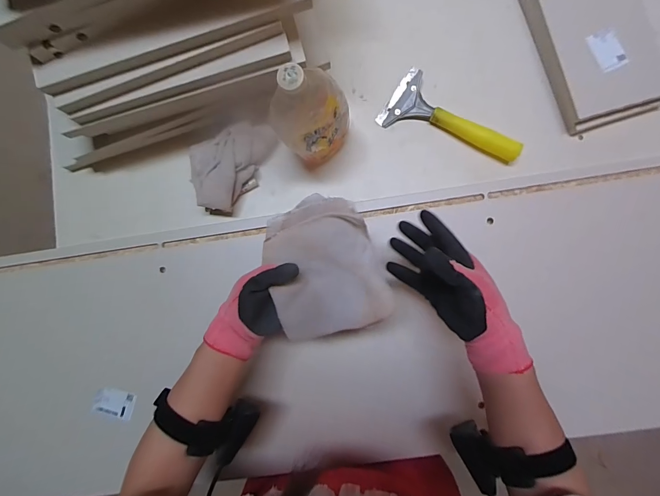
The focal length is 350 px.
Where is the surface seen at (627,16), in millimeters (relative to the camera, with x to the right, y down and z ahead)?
(437, -339, 508)

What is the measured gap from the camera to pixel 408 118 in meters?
0.545

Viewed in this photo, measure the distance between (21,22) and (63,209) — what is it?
0.952ft

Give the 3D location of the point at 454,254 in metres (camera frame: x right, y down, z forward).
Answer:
(0.142, 0.008, 0.393)

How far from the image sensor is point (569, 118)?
1.712 feet

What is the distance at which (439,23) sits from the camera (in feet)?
1.845

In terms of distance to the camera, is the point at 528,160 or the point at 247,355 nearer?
the point at 247,355

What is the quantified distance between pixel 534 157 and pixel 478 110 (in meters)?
0.114

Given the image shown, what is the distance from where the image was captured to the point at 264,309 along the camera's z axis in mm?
390

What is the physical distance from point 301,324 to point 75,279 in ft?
1.497

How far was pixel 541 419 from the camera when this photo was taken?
1.132 feet

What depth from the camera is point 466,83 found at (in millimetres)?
559

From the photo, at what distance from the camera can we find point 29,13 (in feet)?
1.213

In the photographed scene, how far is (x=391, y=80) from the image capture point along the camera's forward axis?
55.8 centimetres

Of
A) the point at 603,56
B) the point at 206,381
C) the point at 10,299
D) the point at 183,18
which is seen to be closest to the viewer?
the point at 206,381

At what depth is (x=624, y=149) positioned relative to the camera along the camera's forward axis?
0.520m

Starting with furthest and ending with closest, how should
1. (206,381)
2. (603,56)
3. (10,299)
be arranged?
(10,299) → (603,56) → (206,381)

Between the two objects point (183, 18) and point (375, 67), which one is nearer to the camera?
point (183, 18)

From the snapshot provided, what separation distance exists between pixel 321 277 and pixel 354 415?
263 mm

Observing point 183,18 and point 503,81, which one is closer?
point 183,18

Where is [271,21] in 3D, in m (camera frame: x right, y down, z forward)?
(-0.071, -0.274, 0.418)

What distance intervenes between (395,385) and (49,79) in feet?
2.010

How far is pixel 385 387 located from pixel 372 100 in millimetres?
451
